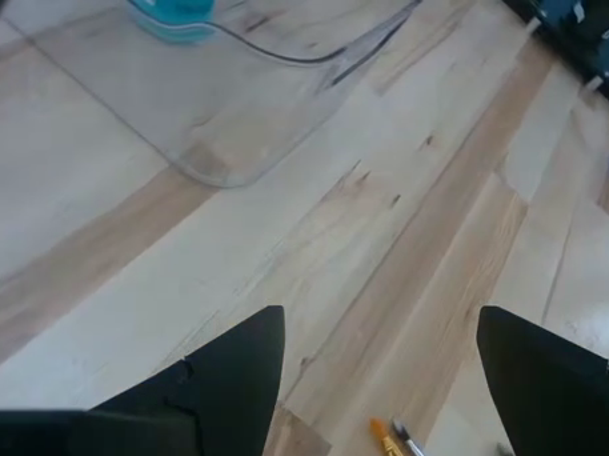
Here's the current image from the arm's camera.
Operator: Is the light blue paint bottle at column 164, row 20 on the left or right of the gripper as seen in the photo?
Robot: I'm going with left.
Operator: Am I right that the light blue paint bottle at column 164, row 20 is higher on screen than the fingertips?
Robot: Yes.
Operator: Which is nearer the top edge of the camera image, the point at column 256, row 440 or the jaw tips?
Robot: The jaw tips are nearer the top of the camera image than the point at column 256, row 440.
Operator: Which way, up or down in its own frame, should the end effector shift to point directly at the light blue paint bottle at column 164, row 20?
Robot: Shift up.
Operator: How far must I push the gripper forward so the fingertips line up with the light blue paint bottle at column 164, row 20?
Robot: 0.201 m.
